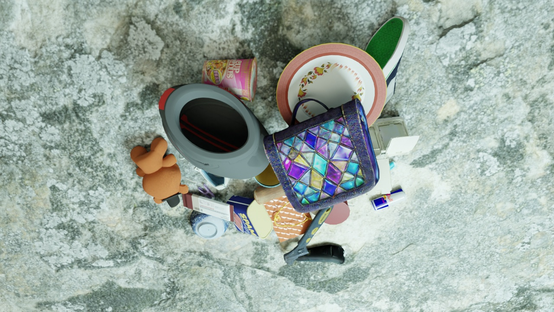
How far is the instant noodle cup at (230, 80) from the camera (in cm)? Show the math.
Edge pixels: (201, 79), (257, 79)
Actual span across the view ~ 12.1 cm
Apparent span = 257 - 201 = 56 px
Focal length ~ 400 px
Distance = focal length * actual span / apparent span = 400 * 12.1 / 56 = 86.4 cm
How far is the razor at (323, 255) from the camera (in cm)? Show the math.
Edge pixels: (296, 258), (344, 262)
Actual span across the view ~ 14.1 cm
Apparent span = sqrt((344 - 296)**2 + (262 - 258)**2) = 48 px
Distance = focal length * actual span / apparent span = 400 * 14.1 / 48 = 117.5 cm
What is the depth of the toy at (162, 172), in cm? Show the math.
Edge pixels: (152, 141), (178, 203)
Actual span across the view ~ 16.9 cm
Apparent span = sqrt((178 - 152)**2 + (203 - 141)**2) = 67 px
Distance = focal length * actual span / apparent span = 400 * 16.9 / 67 = 100.9 cm
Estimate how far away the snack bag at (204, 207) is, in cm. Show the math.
Edge pixels: (182, 198), (232, 214)
Actual span across the view ~ 14.1 cm
Apparent span = sqrt((232 - 182)**2 + (214 - 198)**2) = 52 px
Distance = focal length * actual span / apparent span = 400 * 14.1 / 52 = 108.5 cm
